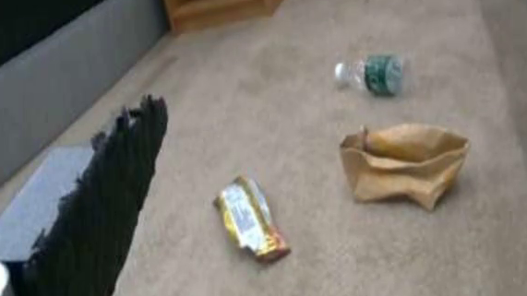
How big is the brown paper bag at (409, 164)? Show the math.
True span ≈ 17.0 cm
Edges: (340, 156), (458, 171)
Apparent span = sqrt((458 - 340)^2 + (171 - 156)^2) = 119 px
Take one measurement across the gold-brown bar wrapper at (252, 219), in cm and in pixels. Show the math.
True span ≈ 6.7 cm
Edges: (228, 232), (269, 212)
Apparent span = sqrt((269 - 228)^2 + (232 - 212)^2) = 46 px
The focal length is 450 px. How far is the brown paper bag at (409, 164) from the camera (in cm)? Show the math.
Distance = focal length * true span / apparent span = 450 * 17.0 / 119 = 64.3 cm
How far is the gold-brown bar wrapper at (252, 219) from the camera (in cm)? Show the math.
Distance = focal length * true span / apparent span = 450 * 6.7 / 46 = 65.5 cm
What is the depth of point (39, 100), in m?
1.173
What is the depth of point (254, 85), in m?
1.167
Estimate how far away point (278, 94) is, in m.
1.078
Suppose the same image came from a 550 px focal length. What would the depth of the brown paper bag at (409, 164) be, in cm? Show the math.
Distance = focal length * true span / apparent span = 550 * 17.0 / 119 = 78.6 cm
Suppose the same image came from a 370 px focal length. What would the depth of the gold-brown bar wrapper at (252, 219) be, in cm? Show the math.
Distance = focal length * true span / apparent span = 370 * 6.7 / 46 = 53.9 cm
